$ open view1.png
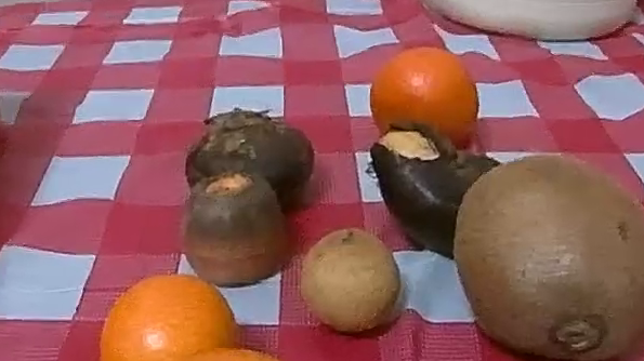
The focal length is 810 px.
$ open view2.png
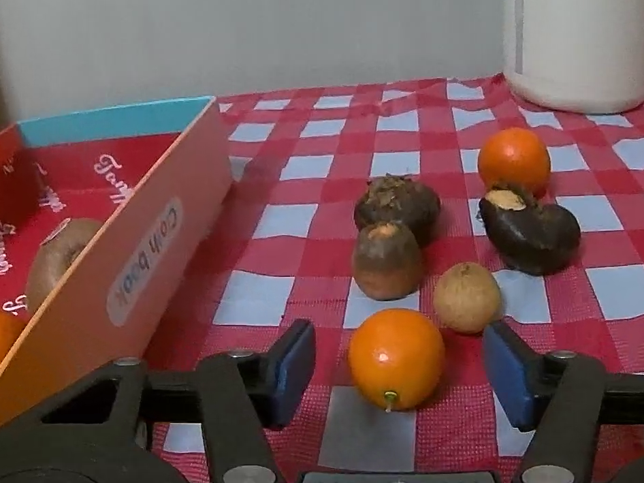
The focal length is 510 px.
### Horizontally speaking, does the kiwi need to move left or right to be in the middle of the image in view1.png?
left

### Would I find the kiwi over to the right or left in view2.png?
left

